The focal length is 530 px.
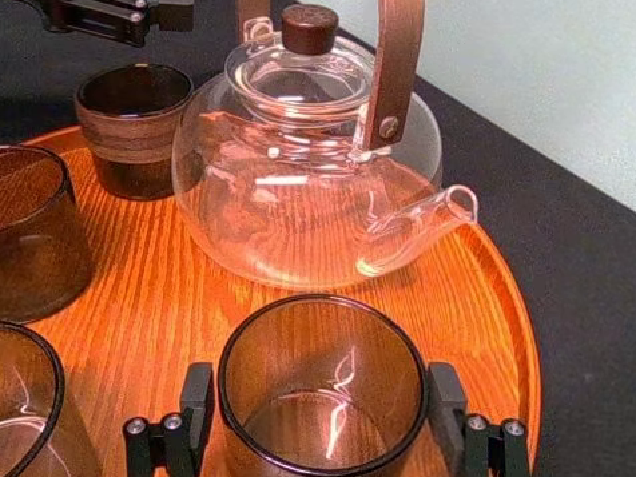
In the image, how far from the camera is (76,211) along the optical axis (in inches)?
9.78

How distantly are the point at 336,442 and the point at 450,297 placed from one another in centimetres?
10.1

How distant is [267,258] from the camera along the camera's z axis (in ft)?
0.82

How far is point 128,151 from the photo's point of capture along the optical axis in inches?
11.52

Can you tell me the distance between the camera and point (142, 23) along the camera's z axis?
26.0cm

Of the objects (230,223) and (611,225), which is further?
(611,225)

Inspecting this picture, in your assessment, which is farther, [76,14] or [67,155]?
[67,155]

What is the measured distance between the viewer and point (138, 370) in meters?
0.23

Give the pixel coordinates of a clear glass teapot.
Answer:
[307, 173]

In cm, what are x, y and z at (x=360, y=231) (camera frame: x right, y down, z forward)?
(1.9, -0.3, 23.5)

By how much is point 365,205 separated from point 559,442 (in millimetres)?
126

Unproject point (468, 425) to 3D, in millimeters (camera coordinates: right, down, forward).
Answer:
(43, 54, 154)

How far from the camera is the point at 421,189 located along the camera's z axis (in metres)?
0.24

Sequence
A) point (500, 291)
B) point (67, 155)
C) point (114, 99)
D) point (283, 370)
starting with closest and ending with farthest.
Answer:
point (283, 370) < point (500, 291) < point (114, 99) < point (67, 155)

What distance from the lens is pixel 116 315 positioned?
25.3 cm

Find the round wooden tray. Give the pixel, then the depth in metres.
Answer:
[144,301], 0.261 metres

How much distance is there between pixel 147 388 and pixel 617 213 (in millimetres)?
297

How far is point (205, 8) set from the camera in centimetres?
59.0

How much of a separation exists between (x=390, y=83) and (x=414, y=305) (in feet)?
0.38
